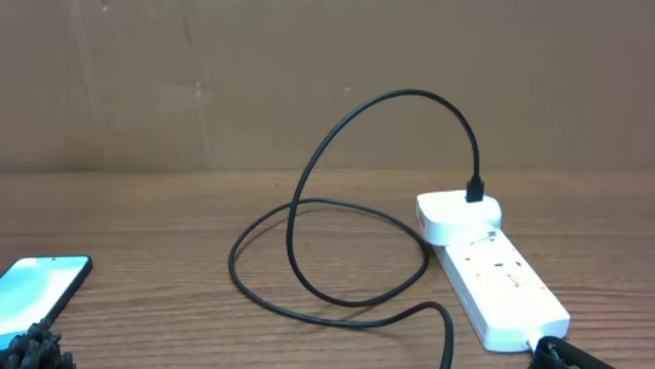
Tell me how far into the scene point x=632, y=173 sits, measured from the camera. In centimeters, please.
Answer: 58.7 cm
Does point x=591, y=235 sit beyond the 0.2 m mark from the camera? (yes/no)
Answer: yes
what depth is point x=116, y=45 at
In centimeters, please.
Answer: 56.1 cm
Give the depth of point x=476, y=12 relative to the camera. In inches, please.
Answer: 21.1 in
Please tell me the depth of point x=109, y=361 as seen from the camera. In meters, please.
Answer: 0.331 m
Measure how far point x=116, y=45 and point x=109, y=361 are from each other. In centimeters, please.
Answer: 39.3 cm
